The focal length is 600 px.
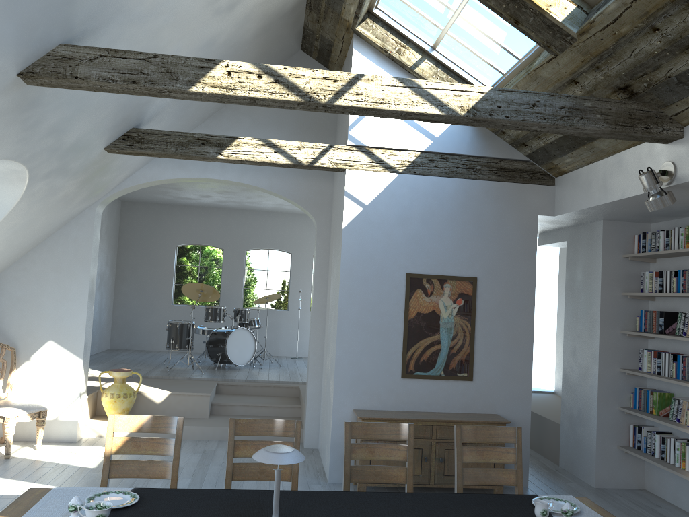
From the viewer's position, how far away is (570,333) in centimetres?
681

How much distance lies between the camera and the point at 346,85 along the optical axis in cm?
402

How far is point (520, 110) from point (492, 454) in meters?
2.37

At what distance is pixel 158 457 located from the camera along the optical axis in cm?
634

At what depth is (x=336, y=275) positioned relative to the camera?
6231 millimetres

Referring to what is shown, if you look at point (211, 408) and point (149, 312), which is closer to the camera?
point (211, 408)

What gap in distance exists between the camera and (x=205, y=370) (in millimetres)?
9468

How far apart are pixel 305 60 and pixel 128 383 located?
483 centimetres

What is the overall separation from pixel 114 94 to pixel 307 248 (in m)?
7.60

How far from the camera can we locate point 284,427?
3.86 metres

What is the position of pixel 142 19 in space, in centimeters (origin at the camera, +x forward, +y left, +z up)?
(423, 143, 170)

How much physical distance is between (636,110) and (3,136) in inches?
179

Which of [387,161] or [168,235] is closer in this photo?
[387,161]

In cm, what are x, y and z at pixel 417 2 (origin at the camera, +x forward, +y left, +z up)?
(547, -67, 235)

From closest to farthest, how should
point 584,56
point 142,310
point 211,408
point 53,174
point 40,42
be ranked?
1. point 40,42
2. point 584,56
3. point 53,174
4. point 211,408
5. point 142,310

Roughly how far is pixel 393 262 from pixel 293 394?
353 cm

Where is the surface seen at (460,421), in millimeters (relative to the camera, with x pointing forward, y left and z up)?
(5618, -1093, -1536)

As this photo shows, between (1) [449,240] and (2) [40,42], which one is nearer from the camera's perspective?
(2) [40,42]

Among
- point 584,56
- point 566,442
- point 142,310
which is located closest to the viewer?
point 584,56

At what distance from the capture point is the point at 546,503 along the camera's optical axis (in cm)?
306

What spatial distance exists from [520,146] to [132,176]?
4364 millimetres

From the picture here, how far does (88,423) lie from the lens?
7.01 metres

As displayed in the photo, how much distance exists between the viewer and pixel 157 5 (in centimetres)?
422
